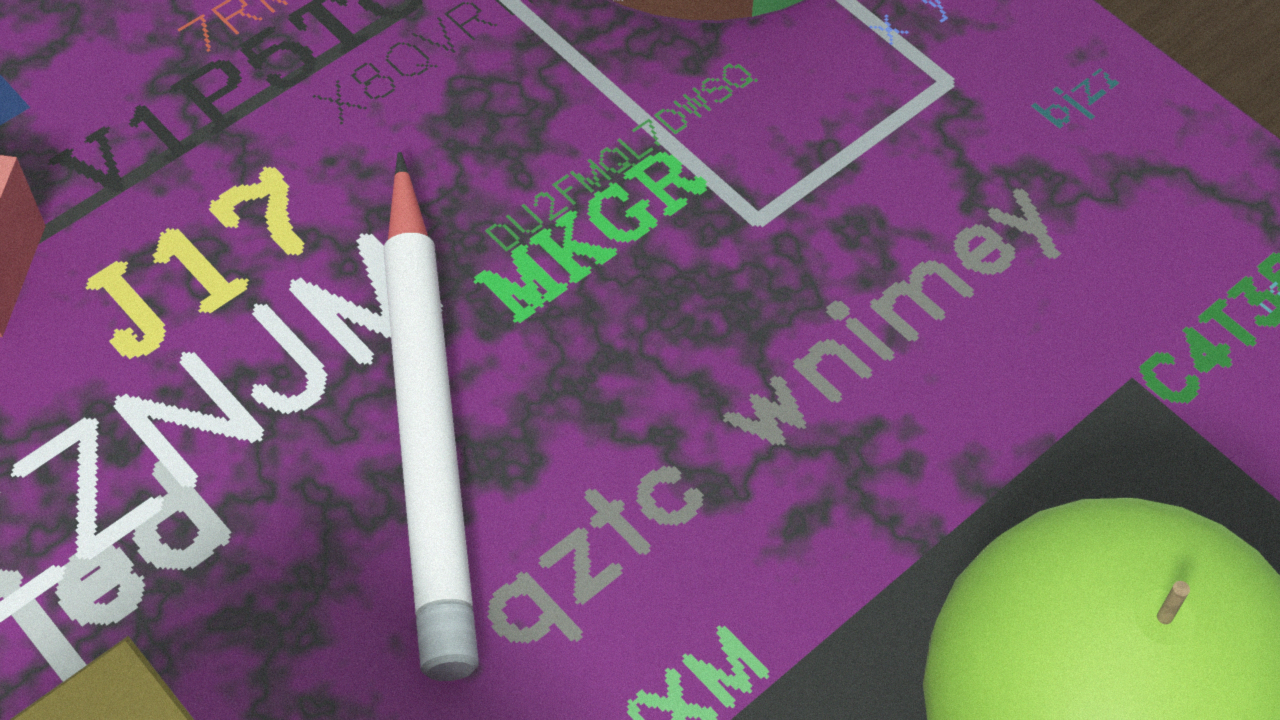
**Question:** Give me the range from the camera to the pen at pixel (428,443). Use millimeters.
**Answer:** 365 millimetres from the camera.

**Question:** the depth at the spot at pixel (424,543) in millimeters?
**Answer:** The camera is 354 millimetres from the spot at pixel (424,543).

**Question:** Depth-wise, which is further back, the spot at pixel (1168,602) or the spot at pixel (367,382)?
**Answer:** The spot at pixel (367,382) lies farther out.

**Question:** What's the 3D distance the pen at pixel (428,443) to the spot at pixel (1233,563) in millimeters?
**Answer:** Around 149 millimetres, point to point.

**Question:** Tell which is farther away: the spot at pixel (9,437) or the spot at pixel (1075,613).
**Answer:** I'd go with the spot at pixel (9,437).

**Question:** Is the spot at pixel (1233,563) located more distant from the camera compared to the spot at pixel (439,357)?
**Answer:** No

